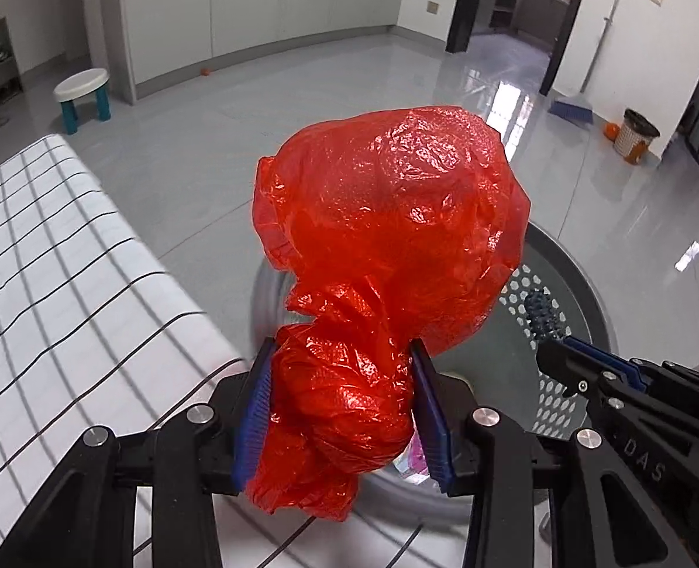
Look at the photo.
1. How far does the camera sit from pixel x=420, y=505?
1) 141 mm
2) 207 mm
1)
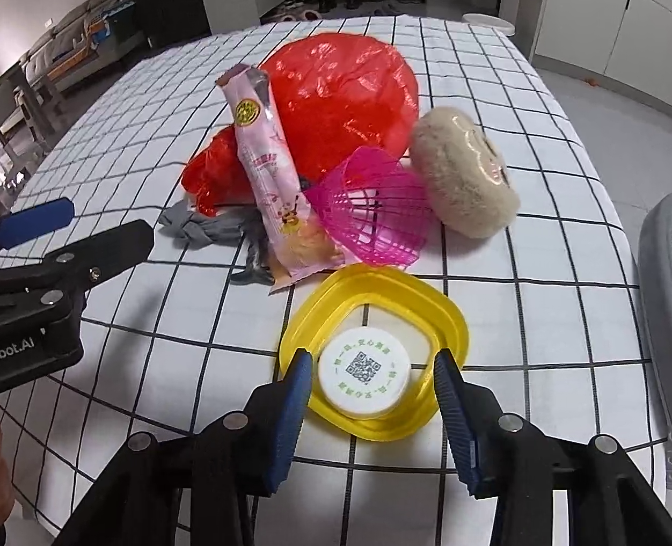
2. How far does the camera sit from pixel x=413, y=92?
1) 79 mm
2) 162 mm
2)
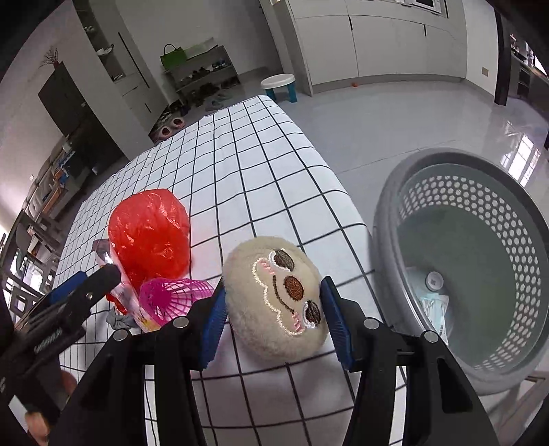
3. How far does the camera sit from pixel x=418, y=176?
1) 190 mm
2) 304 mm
1)
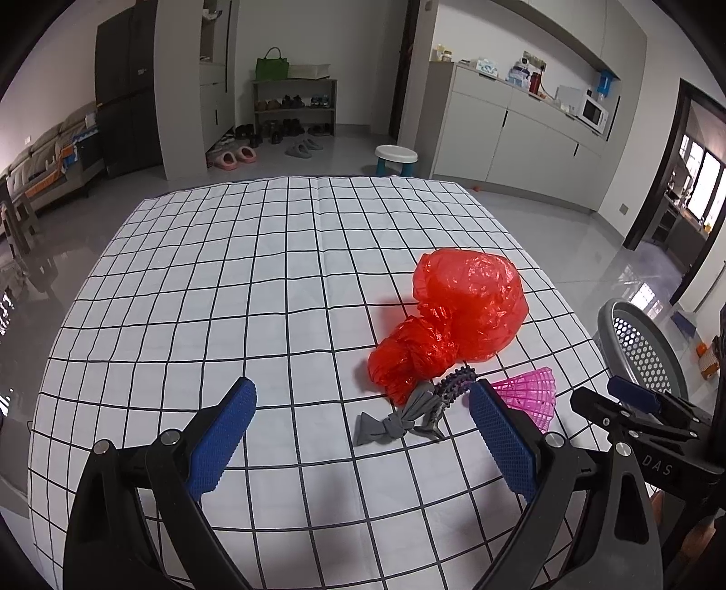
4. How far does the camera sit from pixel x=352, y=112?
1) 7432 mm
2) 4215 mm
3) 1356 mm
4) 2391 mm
4)
